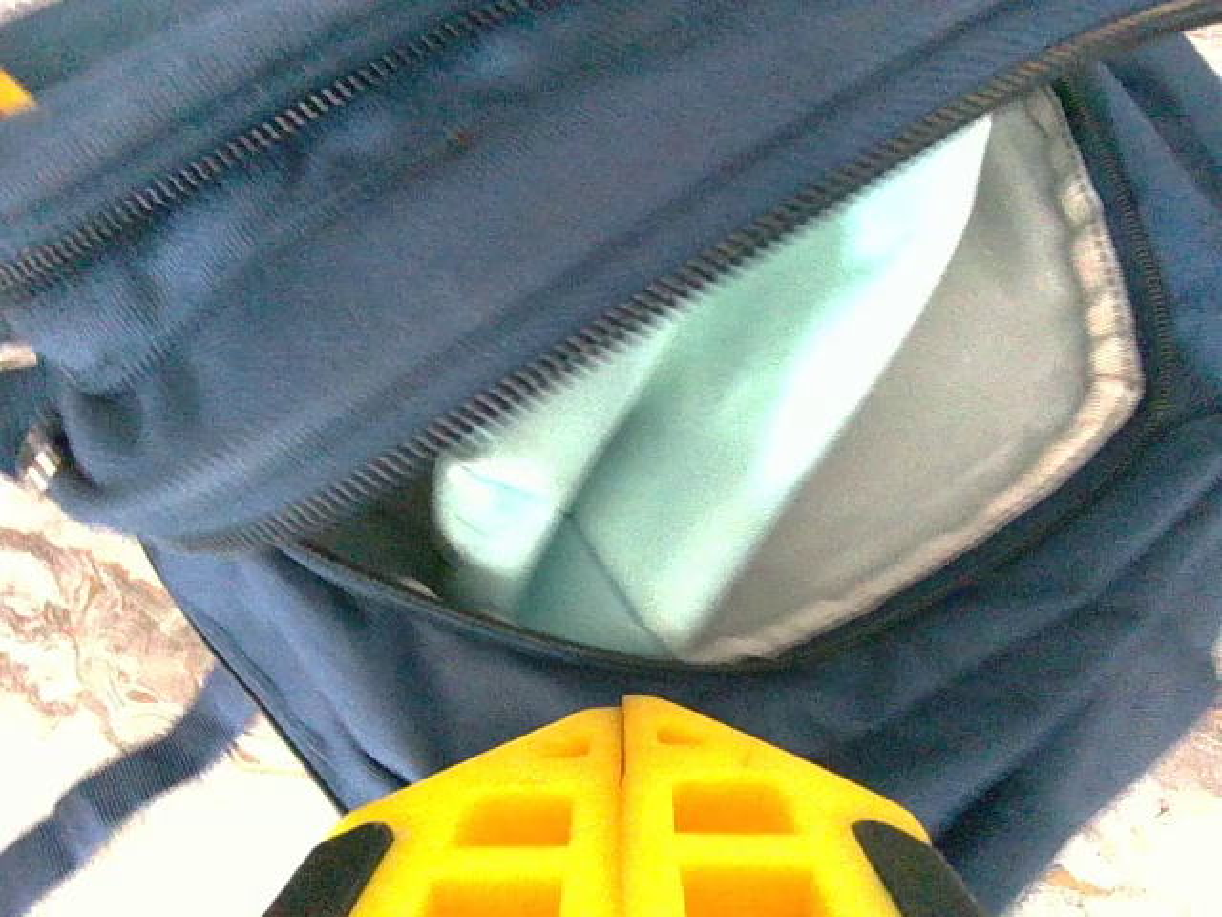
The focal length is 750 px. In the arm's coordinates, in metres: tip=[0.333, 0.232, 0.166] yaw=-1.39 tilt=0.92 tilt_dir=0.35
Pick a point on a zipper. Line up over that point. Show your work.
Zipper: at (41, 266)
Where the gripper would land: (727, 780)
Error right in the picture ≈ -0.077 m
Error up in the picture ≈ 0.062 m
Picture right, in the arm's axes = (cos(yaw), sin(yaw)) = (cos(-1.39), sin(-1.39)) = (0.180, -0.984)
Picture up, in the arm's axes = (-sin(yaw), cos(yaw)) = (0.984, 0.180)
Move = error right * picture right + error up * picture up = -0.077 * (0.180, -0.984) + 0.062 * (0.984, 0.180) = (0.047, 0.087) m
Goal = tip + move = (0.333, 0.232) + (0.047, 0.087) = (0.380, 0.319) m
Length of the move = sqrt(0.047^2 + 0.087^2) = 0.099 m
Already lined up (within 0.02 m)? 0.099 >= 0.02, so no
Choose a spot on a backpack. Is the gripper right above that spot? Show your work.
Backpack: at (524, 362)
Where the gripper would land: (727, 780)
Error right in the picture ≈ -0.012 m
Error up in the picture ≈ 0.050 m
Picture right, in the arm's axes = (cos(yaw), sin(yaw)) = (cos(-1.39), sin(-1.39)) = (0.180, -0.984)
Picture up, in the arm's axes = (-sin(yaw), cos(yaw)) = (0.984, 0.180)
Move = error right * picture right + error up * picture up = -0.012 * (0.180, -0.984) + 0.050 * (0.984, 0.180) = (0.047, 0.021) m
Goal = tip + move = (0.333, 0.232) + (0.047, 0.021) = (0.380, 0.253) m
Length of the move = sqrt(0.047^2 + 0.021^2) = 0.051 m
Lined up (within 0.02 m)? 0.051 >= 0.02, so no
